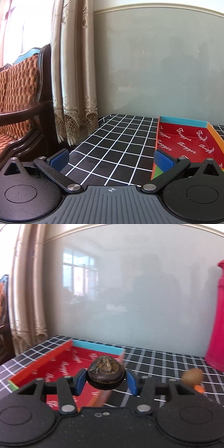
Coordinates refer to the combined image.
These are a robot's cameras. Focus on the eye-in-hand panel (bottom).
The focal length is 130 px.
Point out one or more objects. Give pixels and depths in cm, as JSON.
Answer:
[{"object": "red box", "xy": [61, 362], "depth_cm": 34.2}, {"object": "dark brown round fruit", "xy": [105, 374], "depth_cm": 12.1}, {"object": "kiwi", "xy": [192, 376], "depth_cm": 24.9}]

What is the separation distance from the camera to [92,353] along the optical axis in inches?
14.81

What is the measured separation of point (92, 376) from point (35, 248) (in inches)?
27.41

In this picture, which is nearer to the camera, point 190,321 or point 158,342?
point 190,321

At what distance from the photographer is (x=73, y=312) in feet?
1.941

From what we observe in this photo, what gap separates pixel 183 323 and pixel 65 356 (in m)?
0.432

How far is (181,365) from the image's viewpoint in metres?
0.363

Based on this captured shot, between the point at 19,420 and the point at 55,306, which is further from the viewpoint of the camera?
the point at 55,306

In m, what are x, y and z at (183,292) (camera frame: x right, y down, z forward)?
(0.267, -0.163, 0.406)

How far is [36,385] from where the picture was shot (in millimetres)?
73

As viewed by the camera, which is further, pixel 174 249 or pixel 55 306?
pixel 55 306

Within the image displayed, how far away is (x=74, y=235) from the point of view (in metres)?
0.467

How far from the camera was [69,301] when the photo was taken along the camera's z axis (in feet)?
1.911

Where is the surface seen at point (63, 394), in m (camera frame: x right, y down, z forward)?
(-0.028, 0.034, 0.066)

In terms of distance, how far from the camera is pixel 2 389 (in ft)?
0.692

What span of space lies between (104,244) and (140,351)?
1.528 feet

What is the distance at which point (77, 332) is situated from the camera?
615 millimetres

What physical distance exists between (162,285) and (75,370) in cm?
41.4
